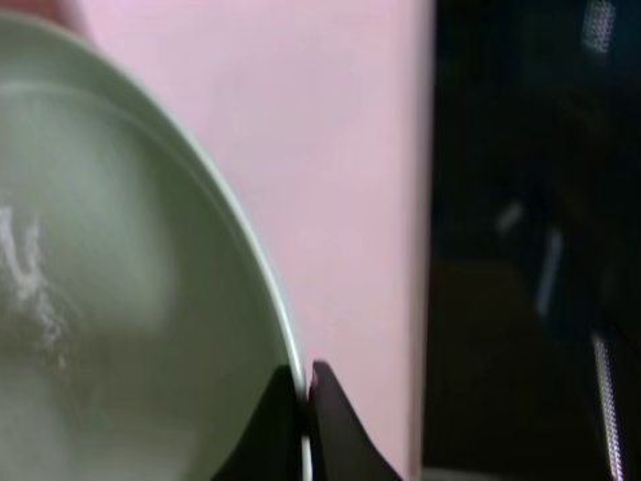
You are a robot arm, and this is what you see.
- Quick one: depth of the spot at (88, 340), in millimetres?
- About 120 mm
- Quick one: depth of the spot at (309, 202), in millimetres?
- About 488 mm
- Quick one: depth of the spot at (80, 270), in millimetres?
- About 118 mm
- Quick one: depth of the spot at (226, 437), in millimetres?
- About 116 mm
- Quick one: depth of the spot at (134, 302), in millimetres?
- About 117 mm
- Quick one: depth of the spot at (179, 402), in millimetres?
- About 117 mm
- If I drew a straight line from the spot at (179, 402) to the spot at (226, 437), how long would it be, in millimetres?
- About 16 mm
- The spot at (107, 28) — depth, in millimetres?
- About 424 mm
